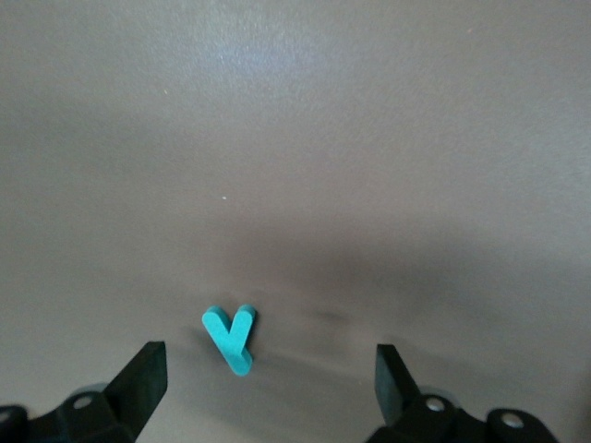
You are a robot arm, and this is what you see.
Q: Give me the depth of the surface at (34, 84). Report lengths in inches. Leave out the unit.
A: 6.3
Q: Checking: how far is the surface at (449, 183) from the surface at (15, 213), in inches? Leave out the unit.
A: 8.0
Q: What depth would a depth sensor at the camera report for the surface at (449, 183), in inches? Leave out the unit.
A: 6.0
Q: Less than 10 inches from the camera: is that where the surface at (279, 26) is? Reply YES or NO.
A: YES
